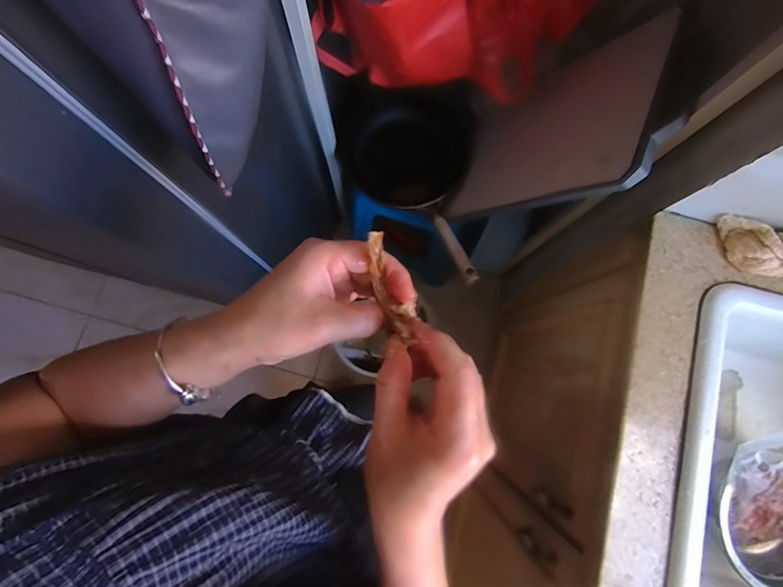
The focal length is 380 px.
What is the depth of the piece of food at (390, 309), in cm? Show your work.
Endpoints: (367, 235), (412, 344)
Real span ≈ 7.2 cm
Span in pixels = sqrt((412 - 367)^2 + (344 - 235)^2) = 118 px
Depth = focal length * real span / span in pixels = 380 * 7.2 / 118 = 23.2 cm
